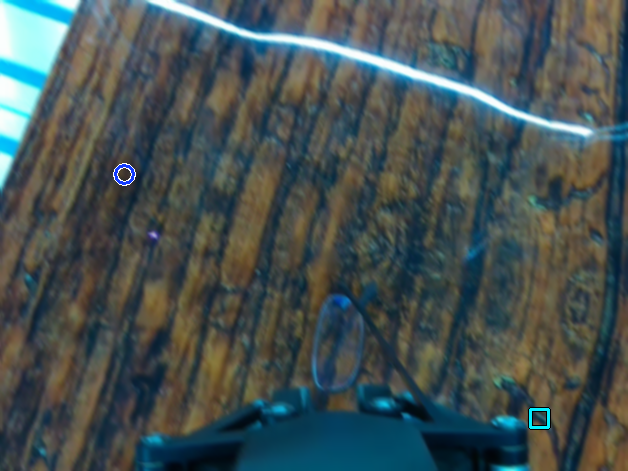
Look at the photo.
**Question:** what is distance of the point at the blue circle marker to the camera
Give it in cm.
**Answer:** about 32.3 cm

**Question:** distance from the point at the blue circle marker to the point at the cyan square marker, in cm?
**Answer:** about 26.1 cm

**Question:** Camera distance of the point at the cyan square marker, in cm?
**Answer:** about 31.8 cm

